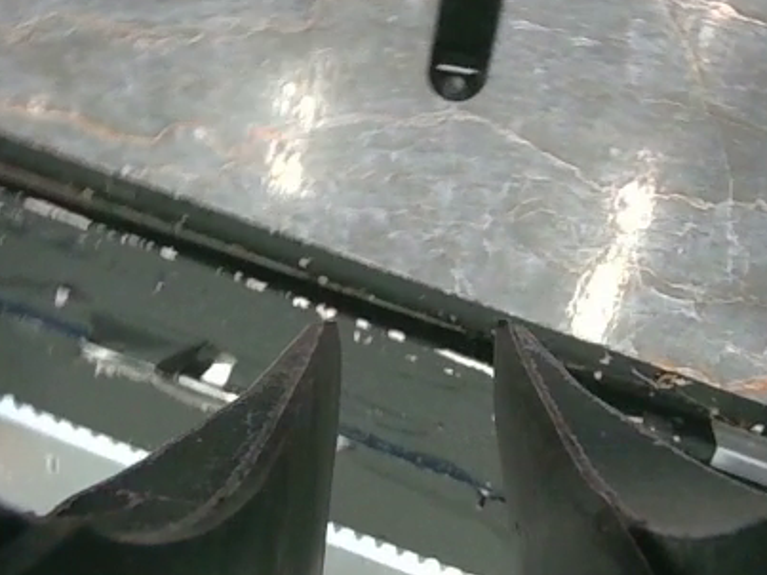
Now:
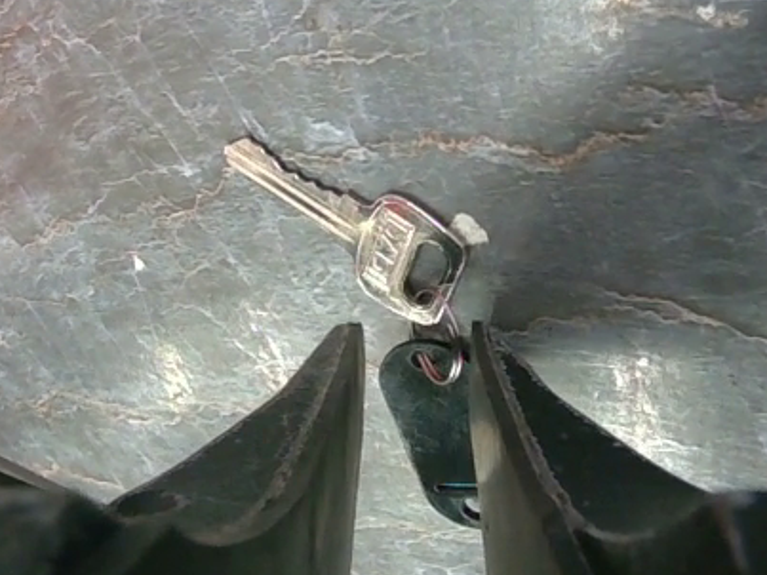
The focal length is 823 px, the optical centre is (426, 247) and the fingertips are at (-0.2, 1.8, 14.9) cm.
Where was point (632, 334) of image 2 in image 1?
out of view
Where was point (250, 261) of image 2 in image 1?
out of view
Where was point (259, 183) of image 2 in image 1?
out of view
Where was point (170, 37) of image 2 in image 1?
out of view
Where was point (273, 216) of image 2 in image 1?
out of view
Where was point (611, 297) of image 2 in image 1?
out of view
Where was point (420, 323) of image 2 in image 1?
out of view
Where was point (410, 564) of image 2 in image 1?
[366, 153]
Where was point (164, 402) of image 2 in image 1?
[193, 21]
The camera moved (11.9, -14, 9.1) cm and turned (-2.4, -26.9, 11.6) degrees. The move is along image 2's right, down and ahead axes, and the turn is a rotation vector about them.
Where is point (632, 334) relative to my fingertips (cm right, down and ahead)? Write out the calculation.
Match in image 1: out of view, so can't triangulate
Depth ≈ 13.4 cm
Right of the camera = (x − centre x) × depth / focal length = (632 − 426) × 13.4 / 823 = 3.4 cm
Down from the camera = (y − centre y) × depth / focal length = (334 − 247) × 13.4 / 823 = 1.4 cm
From the fingertips = (right, down, depth) − fingertips = (3.4, 1.4, 13.4) − (-0.2, 1.8, 14.9) = (3.6, -0.4, -1.5) cm
Would the fingertips close on that exact spot? maybe
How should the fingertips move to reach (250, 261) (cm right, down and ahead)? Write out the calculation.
Match in image 1: out of view, so can't triangulate
Depth ≈ 17.7 cm
Right of the camera = (x − centre x) × depth / focal length = (250 − 426) × 17.7 / 823 = -3.8 cm
Down from the camera = (y − centre y) × depth / focal length = (261 − 247) × 17.7 / 823 = 0.3 cm
From the fingertips = (right, down, depth) − fingertips = (-3.8, 0.3, 17.7) − (-0.2, 1.8, 14.9) = (-3.6, -1.5, 2.8) cm
Would the fingertips close on that exact spot? no
